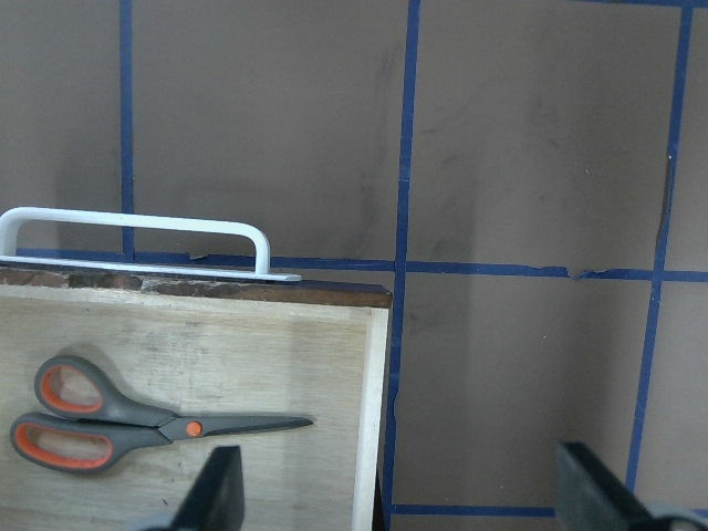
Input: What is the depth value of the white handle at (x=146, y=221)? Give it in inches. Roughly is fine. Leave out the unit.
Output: 12
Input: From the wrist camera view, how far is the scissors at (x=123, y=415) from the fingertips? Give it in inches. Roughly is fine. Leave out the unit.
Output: 10
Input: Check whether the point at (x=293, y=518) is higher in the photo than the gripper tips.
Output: no
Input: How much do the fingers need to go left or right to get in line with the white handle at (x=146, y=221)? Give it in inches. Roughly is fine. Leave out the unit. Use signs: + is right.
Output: -6
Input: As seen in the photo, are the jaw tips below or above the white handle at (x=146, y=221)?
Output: below
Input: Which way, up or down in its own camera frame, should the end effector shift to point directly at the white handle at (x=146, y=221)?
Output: up
